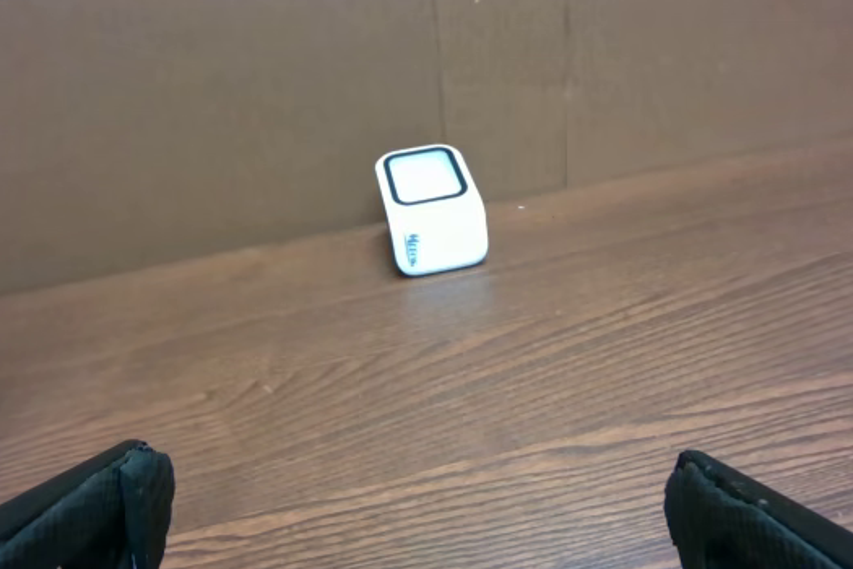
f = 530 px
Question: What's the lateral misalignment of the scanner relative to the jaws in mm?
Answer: Just about 16 millimeters to the right.

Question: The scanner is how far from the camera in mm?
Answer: Around 487 millimeters.

